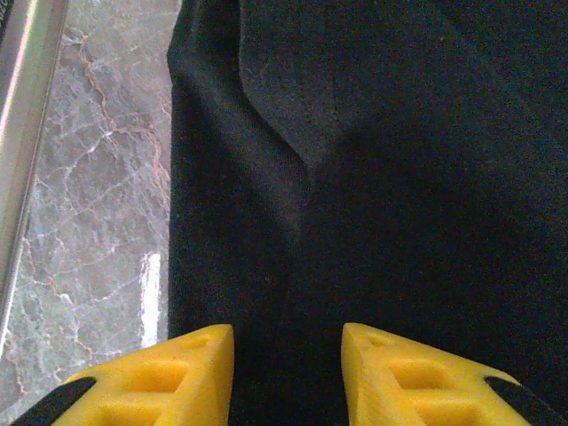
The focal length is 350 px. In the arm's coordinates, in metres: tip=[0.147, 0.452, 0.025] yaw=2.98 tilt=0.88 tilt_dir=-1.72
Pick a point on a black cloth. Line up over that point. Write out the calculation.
Black cloth: pixel (369, 160)
Going straight down, the gripper lands at: (289, 341)
Error right in the picture ≈ 0.024 m
Error up in the picture ≈ 0.051 m
Picture right, in the arm's axes = (cos(yaw), sin(yaw)) = (cos(2.98), sin(2.98)) = (-0.987, 0.161)
Picture up, in the arm's axes = (-sin(yaw), cos(yaw)) = (-0.161, -0.987)
Move = error right * picture right + error up * picture up = 0.024 * (-0.987, 0.161) + 0.051 * (-0.161, -0.987) = (-0.032, -0.046) m
New position = tip + move = (0.147, 0.452) + (-0.032, -0.046) = (0.115, 0.406) m
Length of the move = sqrt((-0.032)^2 + (-0.046)^2) = 0.056 m
Lined up before moving (within 0.02 m)? 0.056 >= 0.02, so no
